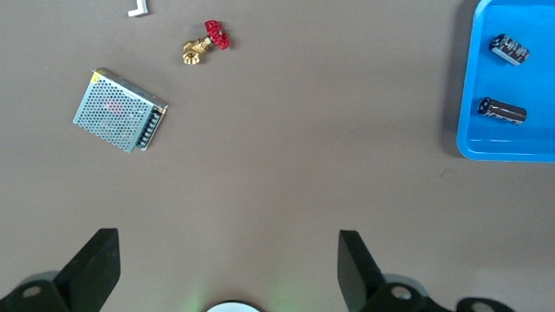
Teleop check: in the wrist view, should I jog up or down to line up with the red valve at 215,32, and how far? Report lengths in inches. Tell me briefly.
Roughly 5.7 inches up.
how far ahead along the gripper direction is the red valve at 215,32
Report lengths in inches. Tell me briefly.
About 16.2 inches.
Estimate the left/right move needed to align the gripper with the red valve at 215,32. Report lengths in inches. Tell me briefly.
Close to 1.8 inches left.
